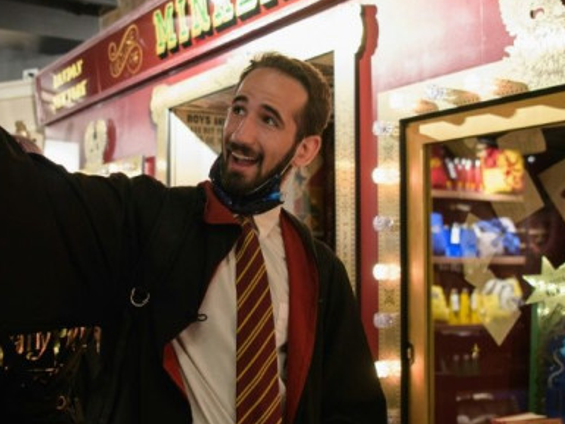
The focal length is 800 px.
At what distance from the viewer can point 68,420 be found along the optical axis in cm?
251

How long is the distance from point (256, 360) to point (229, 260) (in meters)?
0.22

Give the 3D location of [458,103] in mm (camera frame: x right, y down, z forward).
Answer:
(667, -413, 3090)

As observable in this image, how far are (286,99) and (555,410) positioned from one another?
2172mm

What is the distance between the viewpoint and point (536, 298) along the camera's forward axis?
351cm

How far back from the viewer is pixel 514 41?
2913mm

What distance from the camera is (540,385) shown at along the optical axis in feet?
11.5

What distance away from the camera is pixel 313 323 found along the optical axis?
181 cm

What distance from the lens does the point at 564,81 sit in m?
2.70

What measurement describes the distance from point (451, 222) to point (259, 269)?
1.97 metres

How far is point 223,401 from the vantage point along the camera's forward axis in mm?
1648

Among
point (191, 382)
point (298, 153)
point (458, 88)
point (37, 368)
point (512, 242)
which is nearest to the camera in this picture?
point (191, 382)

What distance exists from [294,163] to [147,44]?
3884mm

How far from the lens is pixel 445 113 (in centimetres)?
320

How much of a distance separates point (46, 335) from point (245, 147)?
1065 millimetres

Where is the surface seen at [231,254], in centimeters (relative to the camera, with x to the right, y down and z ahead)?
(-11, 9, 174)

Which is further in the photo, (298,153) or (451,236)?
(451,236)

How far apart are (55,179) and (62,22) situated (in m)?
6.95

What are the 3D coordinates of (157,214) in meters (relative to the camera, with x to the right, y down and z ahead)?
(-0.26, 0.01, 1.68)

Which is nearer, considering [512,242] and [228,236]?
[228,236]

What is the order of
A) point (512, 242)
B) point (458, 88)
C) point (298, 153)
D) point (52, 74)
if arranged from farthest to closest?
point (52, 74) → point (512, 242) → point (458, 88) → point (298, 153)

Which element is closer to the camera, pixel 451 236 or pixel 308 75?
pixel 308 75

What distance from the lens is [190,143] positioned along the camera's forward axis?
5.21 meters
